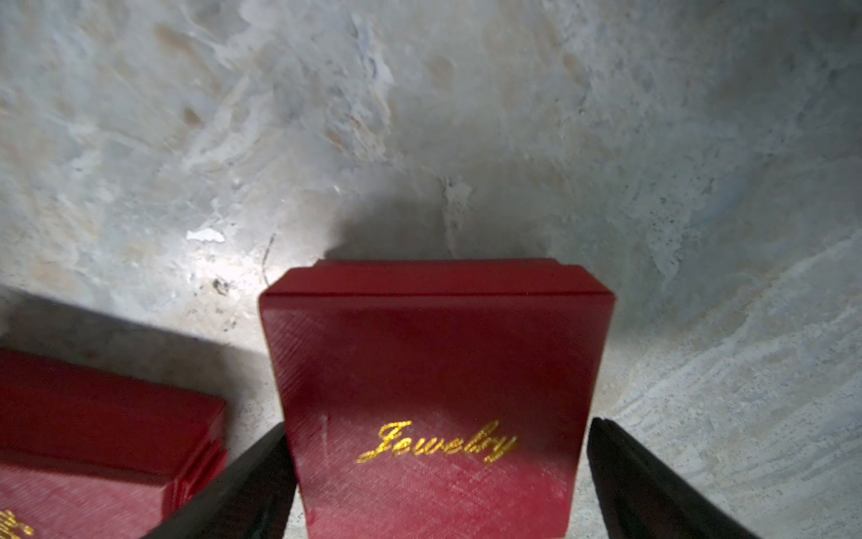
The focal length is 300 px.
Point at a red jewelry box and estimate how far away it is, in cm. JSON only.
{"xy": [435, 364], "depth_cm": 7.4}
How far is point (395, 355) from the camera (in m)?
0.073
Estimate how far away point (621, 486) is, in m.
0.083
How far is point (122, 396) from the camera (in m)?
0.102
